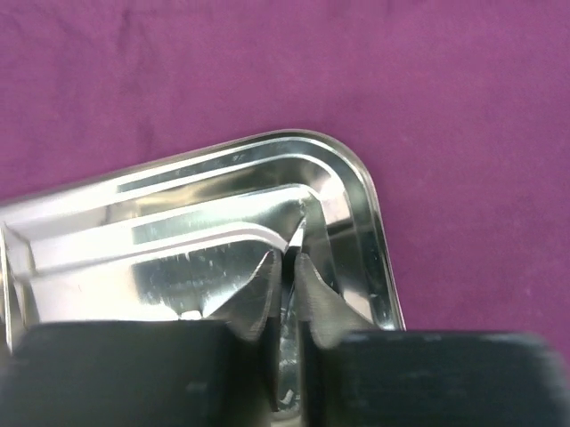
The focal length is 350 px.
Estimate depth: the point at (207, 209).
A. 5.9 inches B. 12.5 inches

A

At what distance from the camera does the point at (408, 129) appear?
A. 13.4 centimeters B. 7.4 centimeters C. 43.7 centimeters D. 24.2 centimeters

A

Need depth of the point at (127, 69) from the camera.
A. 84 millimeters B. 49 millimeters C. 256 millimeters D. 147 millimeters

D

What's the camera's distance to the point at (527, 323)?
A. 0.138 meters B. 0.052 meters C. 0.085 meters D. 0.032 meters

A

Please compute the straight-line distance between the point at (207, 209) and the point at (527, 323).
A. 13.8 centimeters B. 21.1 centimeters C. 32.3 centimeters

A

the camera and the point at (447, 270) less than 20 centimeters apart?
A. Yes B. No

A

